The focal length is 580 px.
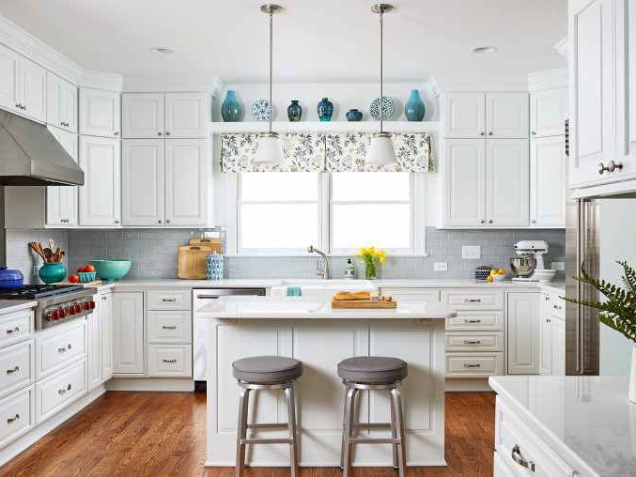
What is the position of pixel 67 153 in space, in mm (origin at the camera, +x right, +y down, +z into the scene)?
(-1973, -669, 4614)

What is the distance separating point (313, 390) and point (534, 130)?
328cm

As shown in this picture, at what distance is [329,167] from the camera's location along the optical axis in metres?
5.55

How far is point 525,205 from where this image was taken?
17.4ft

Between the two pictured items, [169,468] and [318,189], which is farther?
[318,189]

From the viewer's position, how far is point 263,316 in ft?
10.3

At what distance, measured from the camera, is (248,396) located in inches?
125

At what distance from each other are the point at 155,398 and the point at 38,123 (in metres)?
2.40

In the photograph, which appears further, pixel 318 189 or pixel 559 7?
pixel 318 189

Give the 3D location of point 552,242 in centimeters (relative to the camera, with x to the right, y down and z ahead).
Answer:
(229, 4, 566)

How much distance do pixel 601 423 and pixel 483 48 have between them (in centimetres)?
366

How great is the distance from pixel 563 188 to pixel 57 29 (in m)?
4.26

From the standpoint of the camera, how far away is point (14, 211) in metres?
4.58

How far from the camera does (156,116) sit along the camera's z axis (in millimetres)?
5366

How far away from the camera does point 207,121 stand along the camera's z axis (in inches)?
212

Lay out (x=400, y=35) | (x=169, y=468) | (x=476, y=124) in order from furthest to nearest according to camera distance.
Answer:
(x=476, y=124) > (x=400, y=35) > (x=169, y=468)

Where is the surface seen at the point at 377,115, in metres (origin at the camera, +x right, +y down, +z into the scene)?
(0.57, -1.18, 5.60)

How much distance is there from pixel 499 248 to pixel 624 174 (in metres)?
4.13

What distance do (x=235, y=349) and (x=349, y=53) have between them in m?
2.57

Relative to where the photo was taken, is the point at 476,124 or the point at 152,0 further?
the point at 476,124

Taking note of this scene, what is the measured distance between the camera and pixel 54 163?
4160mm

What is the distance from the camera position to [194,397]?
4.95m

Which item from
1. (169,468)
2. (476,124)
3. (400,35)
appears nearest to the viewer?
(169,468)
